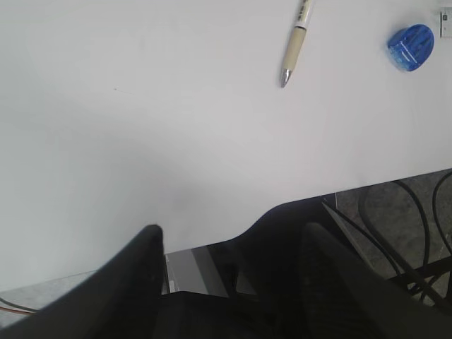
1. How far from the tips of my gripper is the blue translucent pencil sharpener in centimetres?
31.0 centimetres
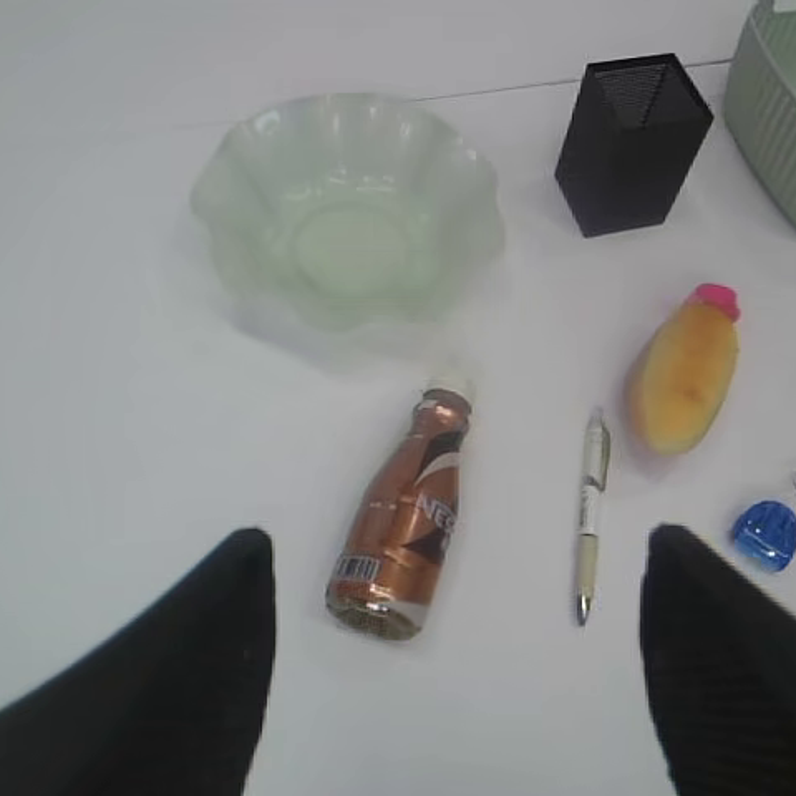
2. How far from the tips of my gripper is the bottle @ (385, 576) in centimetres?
32.8 centimetres
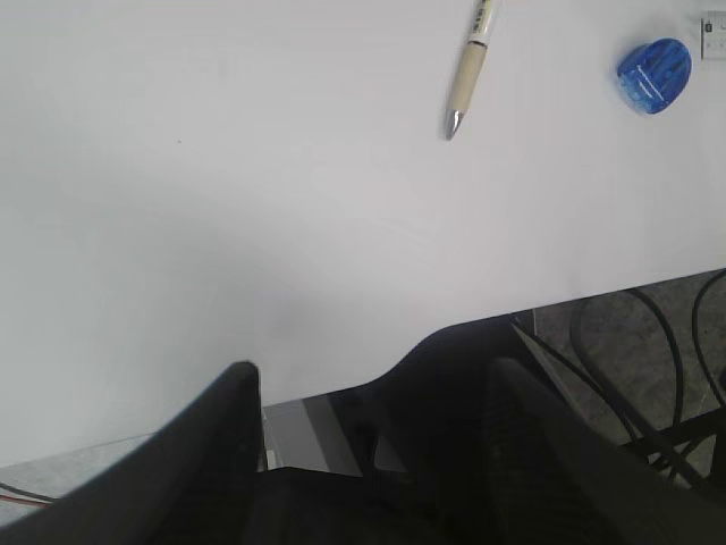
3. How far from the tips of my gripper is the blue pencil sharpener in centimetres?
30.8 centimetres
